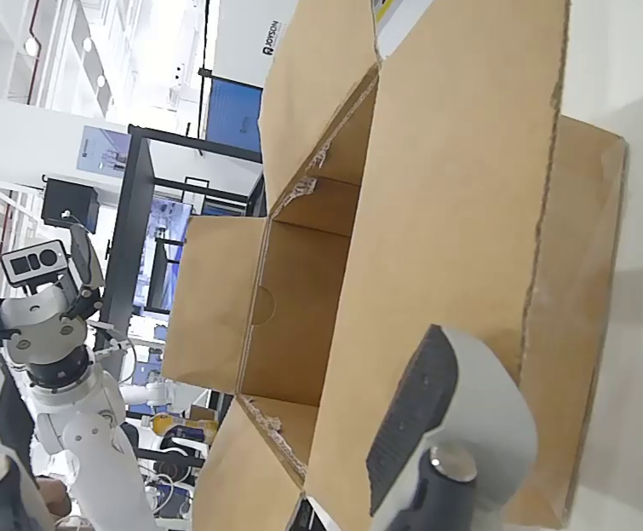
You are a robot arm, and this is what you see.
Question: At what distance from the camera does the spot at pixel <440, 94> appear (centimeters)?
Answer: The depth is 19.8 centimeters.

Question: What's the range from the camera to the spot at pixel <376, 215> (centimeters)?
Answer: 22.6 centimeters, roughly.

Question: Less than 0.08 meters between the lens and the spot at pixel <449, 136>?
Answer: no

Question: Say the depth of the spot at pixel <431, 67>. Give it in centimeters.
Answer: 20.8 centimeters from the camera.

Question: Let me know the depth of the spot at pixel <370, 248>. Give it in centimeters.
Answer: Close to 22.5 centimeters.

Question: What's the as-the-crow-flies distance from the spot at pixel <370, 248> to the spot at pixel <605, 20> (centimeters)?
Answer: roughly 25.1 centimeters

